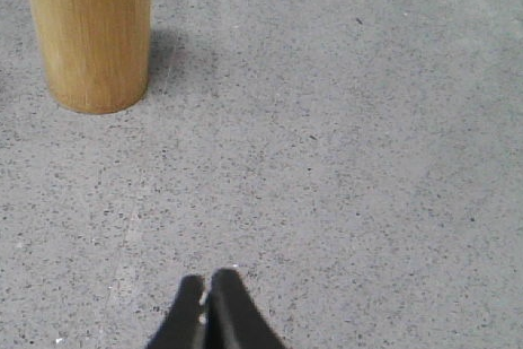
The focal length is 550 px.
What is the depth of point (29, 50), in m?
0.459
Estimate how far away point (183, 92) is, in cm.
44.7
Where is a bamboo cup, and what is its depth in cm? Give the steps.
Position in the image: (90, 24)
Edge pixels: (32, 9), (149, 9)
Size in the image = 149 − 32 = 117 px
True size ≈ 7.7 cm
Depth = focal length × true size / size in the image = 550 × 7.7 / 117 = 36.2 cm
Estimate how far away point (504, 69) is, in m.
0.510
